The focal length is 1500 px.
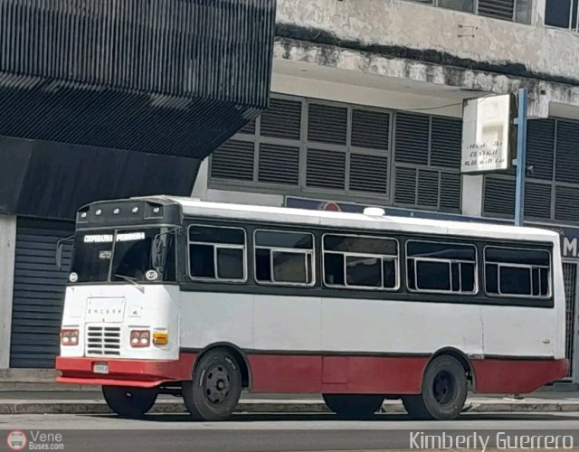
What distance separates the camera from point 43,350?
2631 centimetres

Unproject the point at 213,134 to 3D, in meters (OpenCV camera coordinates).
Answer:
(-1.36, -1.64, 26.72)

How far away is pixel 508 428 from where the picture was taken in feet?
65.9

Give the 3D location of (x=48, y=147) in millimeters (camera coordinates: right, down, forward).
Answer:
(-4082, -1325, 25344)

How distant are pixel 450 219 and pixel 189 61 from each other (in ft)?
24.7

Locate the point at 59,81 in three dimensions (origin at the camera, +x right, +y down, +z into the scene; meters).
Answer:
(-3.73, -2.34, 24.27)

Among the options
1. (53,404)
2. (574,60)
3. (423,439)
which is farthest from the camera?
(574,60)

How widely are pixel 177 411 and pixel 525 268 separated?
231 inches

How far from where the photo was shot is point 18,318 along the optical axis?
2595 centimetres

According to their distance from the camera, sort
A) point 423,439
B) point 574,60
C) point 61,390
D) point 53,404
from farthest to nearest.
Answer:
1. point 574,60
2. point 61,390
3. point 53,404
4. point 423,439

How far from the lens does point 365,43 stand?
27641 mm

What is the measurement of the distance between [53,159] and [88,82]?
1693 mm

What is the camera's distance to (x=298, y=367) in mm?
20609

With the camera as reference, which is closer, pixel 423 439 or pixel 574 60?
pixel 423 439

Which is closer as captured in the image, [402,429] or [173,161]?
[402,429]

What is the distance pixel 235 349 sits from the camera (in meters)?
20.0

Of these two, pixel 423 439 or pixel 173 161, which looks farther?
pixel 173 161

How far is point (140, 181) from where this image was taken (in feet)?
87.2

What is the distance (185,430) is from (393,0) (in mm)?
13002

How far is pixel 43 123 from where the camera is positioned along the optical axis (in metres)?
25.1

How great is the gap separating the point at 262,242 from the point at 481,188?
39.5ft

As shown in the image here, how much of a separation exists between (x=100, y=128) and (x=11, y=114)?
1694 mm

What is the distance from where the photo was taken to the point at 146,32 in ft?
82.0
